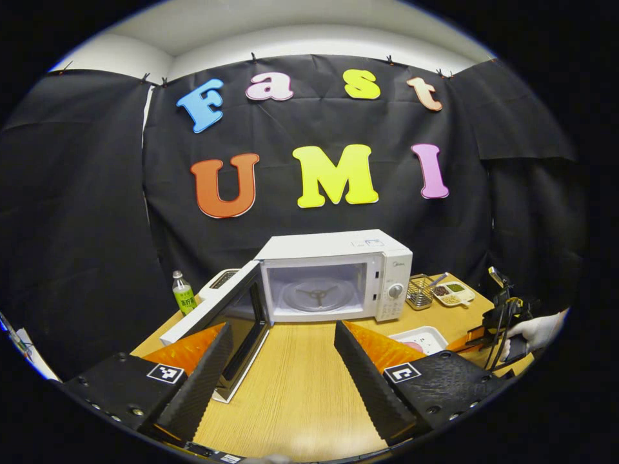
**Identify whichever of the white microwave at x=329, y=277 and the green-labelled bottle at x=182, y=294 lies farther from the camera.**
white microwave

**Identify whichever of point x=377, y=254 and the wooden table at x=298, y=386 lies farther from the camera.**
point x=377, y=254

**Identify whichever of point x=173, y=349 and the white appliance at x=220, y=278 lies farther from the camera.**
white appliance at x=220, y=278

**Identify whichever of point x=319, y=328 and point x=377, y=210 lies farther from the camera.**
point x=377, y=210

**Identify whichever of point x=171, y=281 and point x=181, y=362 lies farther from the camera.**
point x=171, y=281

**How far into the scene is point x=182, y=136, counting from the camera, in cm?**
71.1

